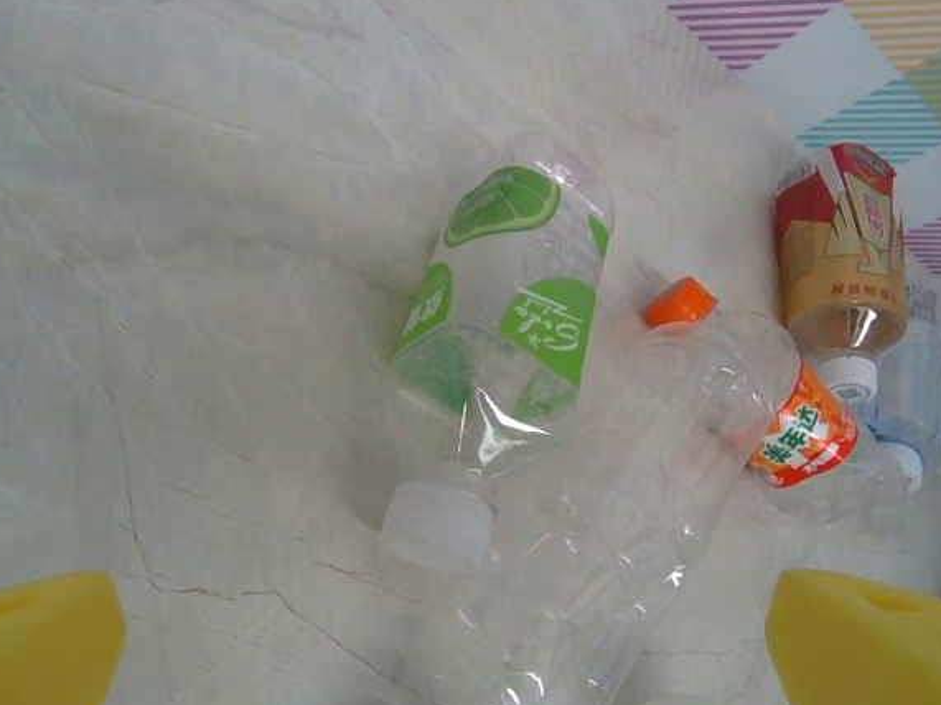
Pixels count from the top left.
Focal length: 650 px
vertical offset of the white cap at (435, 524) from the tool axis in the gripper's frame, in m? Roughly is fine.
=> Shift 0.05 meters down.
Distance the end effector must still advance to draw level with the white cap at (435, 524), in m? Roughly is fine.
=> 0.08 meters from the fingertips.
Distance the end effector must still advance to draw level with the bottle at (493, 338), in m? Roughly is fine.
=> 0.11 meters from the fingertips.
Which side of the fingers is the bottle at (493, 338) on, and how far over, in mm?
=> About 16 millimeters right.
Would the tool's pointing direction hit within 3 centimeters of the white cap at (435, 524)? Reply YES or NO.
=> NO
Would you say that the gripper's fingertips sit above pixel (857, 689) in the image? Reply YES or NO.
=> YES.
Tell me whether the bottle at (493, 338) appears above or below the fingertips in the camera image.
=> The bottle at (493, 338) appears above the fingertips in the camera image.
